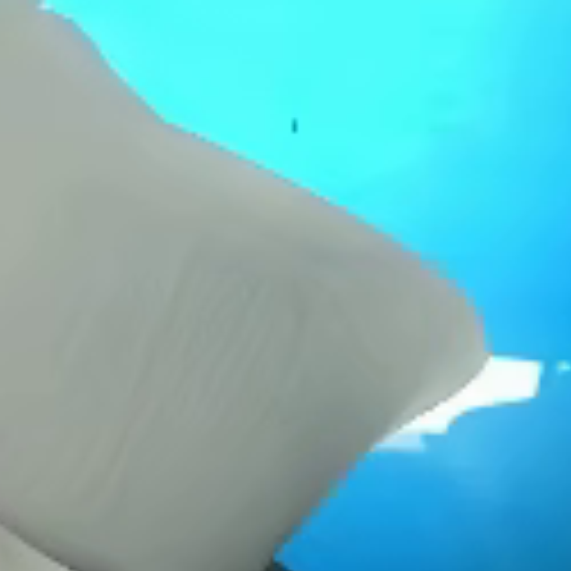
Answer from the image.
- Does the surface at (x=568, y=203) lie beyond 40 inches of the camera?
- no
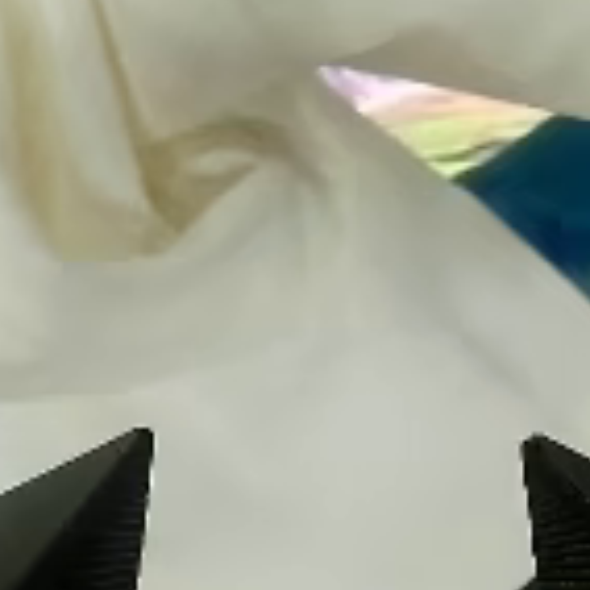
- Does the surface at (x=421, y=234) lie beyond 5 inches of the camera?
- yes
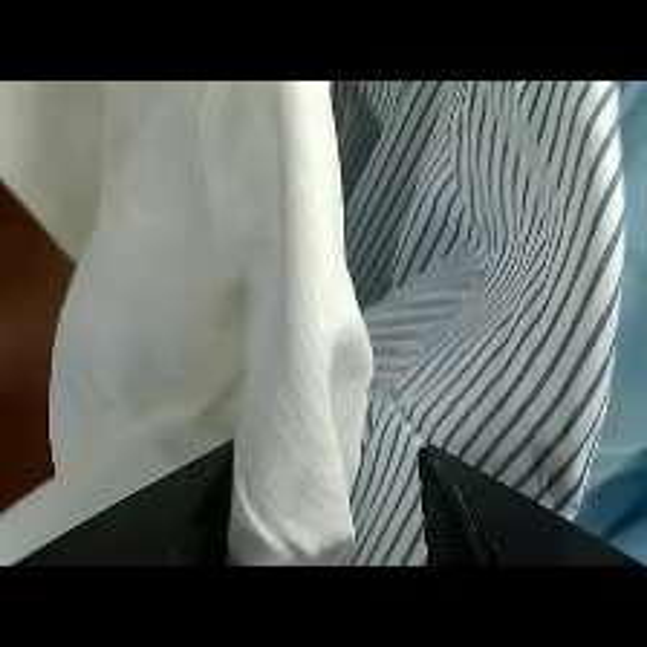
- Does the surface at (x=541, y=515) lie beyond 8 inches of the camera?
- no
